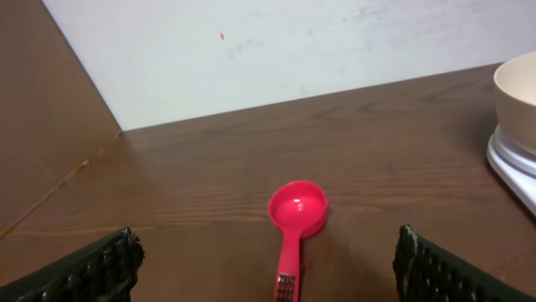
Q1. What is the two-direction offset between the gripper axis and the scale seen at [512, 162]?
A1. right: 24.3 cm / down: 5.6 cm

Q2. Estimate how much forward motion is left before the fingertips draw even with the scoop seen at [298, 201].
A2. ~19.6 cm

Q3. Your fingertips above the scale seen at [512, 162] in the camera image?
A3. no

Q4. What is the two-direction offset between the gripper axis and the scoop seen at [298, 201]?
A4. right: 3.4 cm / down: 12.6 cm

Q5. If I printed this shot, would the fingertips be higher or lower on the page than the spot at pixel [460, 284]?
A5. higher

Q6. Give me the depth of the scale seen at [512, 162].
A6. ~26.9 cm

